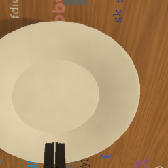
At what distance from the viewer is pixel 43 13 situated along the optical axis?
14.0cm

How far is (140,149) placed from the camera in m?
0.234

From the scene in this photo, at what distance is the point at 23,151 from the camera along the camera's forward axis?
0.184 meters

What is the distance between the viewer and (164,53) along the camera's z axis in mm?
176

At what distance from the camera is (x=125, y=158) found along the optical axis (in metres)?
0.239

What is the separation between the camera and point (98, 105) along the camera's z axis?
7.30 inches

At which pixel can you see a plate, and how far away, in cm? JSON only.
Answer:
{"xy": [54, 91], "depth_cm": 17.0}

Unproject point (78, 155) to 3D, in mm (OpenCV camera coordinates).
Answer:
(-6, 79, 199)

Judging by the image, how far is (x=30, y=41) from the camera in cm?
13.4

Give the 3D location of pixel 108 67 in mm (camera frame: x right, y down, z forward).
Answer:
(20, -14, 159)

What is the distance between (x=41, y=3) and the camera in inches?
5.39
